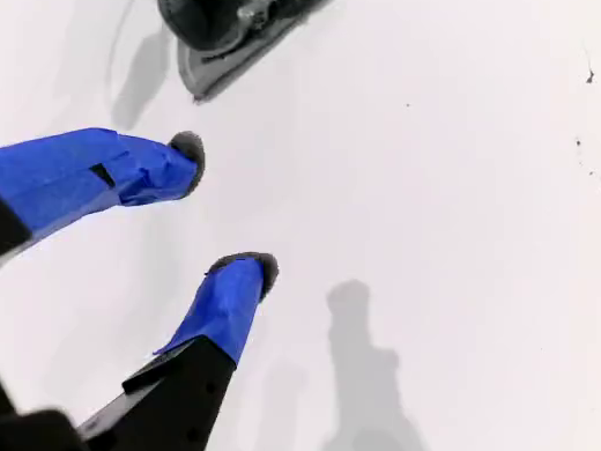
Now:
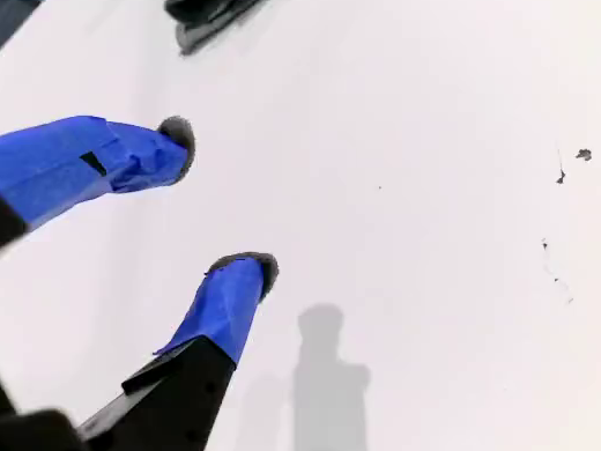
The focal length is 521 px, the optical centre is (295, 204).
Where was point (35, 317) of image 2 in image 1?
[102, 281]
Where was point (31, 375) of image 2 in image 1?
[109, 333]
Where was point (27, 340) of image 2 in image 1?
[98, 302]
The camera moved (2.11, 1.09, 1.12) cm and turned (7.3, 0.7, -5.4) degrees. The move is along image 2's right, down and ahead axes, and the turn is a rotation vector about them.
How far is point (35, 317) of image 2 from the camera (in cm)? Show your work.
Same point in image 1: (102, 281)
Lens distortion: small
With the camera's turn undone = (102, 281) rotated by (-7.3, -0.7, 5.4) degrees = (80, 331)
Disparity in x = 80 − 35 = 45 px
Pixels from centre = 80 − 295 = -215 px
Depth = (focal length × move right − pixels from centre × move ahead) / disparity = (521 × 2.11 − (-215) × 1.12) / 45 = (1099.31 − (-240.8)) / 45 = 1340.11 / 45 = 29.8 cm
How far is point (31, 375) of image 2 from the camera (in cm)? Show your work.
Same point in image 1: (109, 333)
Lens distortion: small
With the camera's turn undone = (109, 333) rotated by (-7.3, -0.7, 5.4) degrees = (79, 387)
Disparity in x = 79 − 31 = 48 px
Pixels from centre = 79 − 295 = -216 px
Depth = (focal length × move right − pixels from centre × move ahead) / disparity = (521 × 2.11 − (-216) × 1.12) / 48 = (1099.31 − (-241.92)) / 48 = 1341.23 / 48 = 27.9 cm
